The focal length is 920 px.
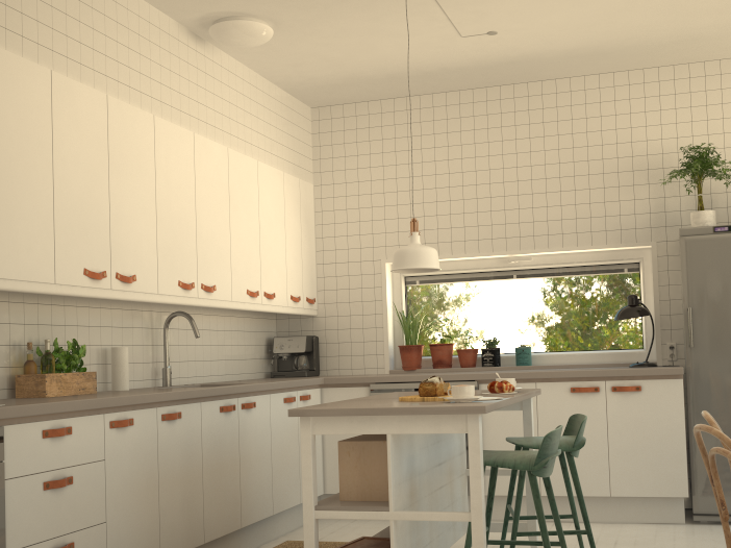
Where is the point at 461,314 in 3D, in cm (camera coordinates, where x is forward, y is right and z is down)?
(657, 69, 29)

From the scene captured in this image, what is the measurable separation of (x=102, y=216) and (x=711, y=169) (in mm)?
3603

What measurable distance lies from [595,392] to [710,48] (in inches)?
89.0

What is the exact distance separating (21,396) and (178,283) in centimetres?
108

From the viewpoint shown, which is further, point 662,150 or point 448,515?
point 662,150

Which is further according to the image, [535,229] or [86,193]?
[535,229]

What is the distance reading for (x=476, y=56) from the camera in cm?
579

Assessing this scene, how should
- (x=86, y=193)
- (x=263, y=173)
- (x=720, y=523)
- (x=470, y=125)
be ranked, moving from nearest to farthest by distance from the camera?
(x=86, y=193) < (x=720, y=523) < (x=263, y=173) < (x=470, y=125)

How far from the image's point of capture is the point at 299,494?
18.5 feet

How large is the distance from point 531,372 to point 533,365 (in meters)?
0.74

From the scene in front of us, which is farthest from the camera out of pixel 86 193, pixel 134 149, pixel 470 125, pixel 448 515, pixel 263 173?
pixel 470 125

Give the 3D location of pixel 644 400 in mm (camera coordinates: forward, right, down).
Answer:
(5413, 1659, 753)

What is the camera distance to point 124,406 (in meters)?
3.98

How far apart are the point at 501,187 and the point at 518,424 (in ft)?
5.53

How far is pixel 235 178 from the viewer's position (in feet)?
18.4

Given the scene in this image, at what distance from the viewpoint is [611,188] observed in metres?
6.12

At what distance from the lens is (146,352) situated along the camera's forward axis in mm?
5169

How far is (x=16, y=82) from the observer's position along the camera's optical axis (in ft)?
12.5

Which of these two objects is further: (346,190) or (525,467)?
(346,190)

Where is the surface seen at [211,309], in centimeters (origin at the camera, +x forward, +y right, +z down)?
(592, -98, 23)

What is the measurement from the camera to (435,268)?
4113 mm

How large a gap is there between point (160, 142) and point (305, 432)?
6.37 ft

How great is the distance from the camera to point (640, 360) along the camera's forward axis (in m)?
6.11
